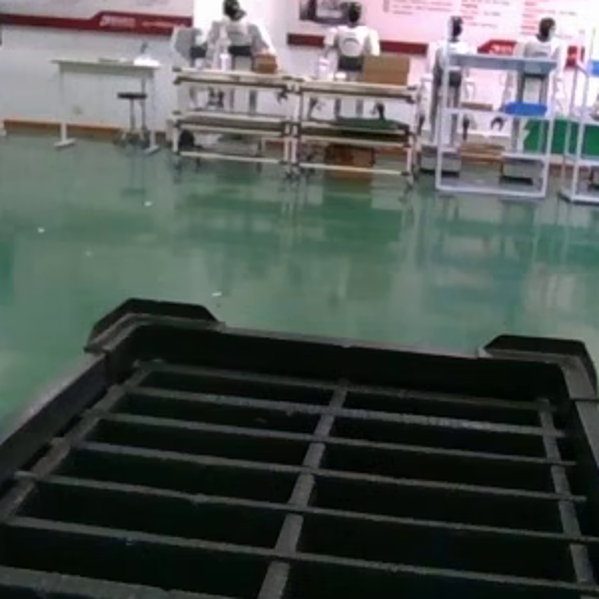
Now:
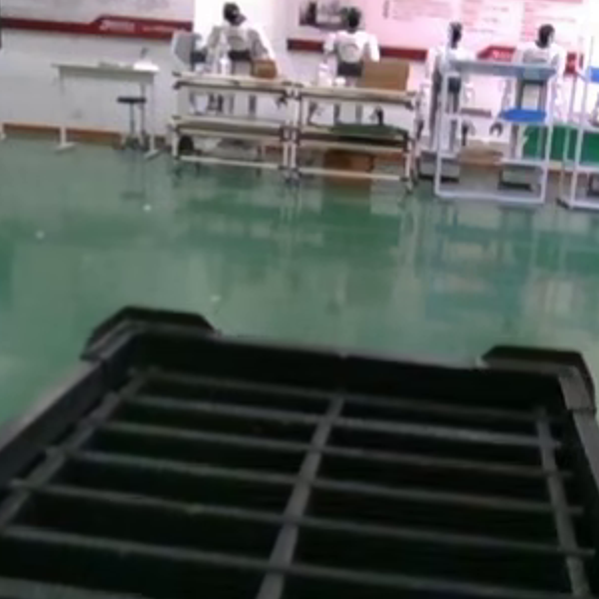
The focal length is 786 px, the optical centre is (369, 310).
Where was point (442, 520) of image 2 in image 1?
[446, 509]
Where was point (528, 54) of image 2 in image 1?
[529, 48]
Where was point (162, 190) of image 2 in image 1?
[163, 186]
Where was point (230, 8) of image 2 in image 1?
[230, 4]
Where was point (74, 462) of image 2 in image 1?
[79, 453]
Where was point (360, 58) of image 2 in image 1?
[360, 53]
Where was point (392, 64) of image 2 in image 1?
[392, 59]
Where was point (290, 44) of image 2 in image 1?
[290, 39]
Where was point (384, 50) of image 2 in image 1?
[384, 45]
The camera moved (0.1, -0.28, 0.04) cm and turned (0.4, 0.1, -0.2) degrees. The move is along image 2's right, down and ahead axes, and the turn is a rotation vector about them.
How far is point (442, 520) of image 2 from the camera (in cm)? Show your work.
Same point in image 1: (446, 509)
Lens distortion: small
With the camera's turn undone = (446, 509) rotated by (-0.4, -0.1, 0.2) degrees = (444, 515)
Parallax in y = 515 - 520 = -5 px, too small to triangulate
Depth ≈ 42.5 cm
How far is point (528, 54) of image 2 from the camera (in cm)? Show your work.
Same point in image 1: (529, 48)
Lens distortion: small
With the camera's turn undone = (529, 48) rotated by (-0.4, -0.1, 0.2) degrees = (528, 55)
Parallax in y = 55 - 54 = 1 px, too small to triangulate
Depth ≈ 574.3 cm
